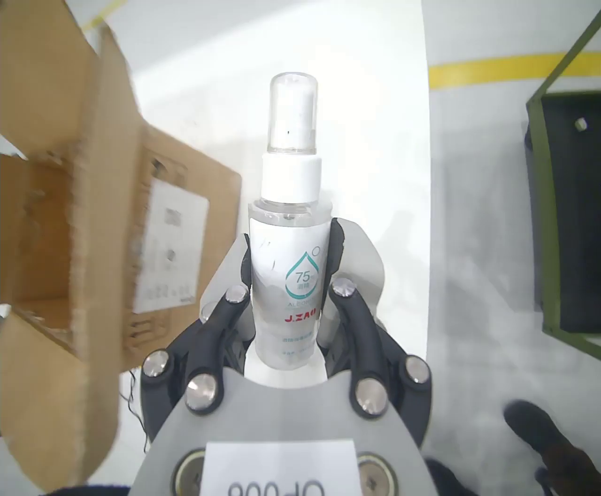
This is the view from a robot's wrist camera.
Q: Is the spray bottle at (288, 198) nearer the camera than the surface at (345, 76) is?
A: yes
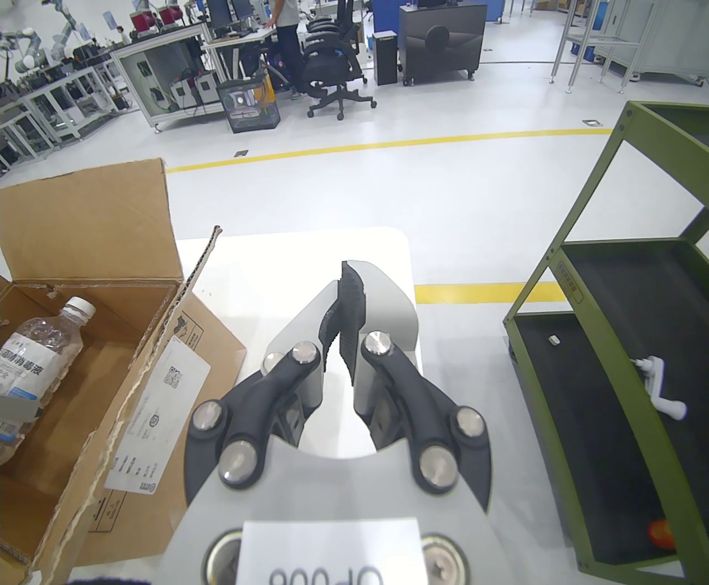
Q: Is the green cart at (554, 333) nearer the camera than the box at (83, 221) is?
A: no
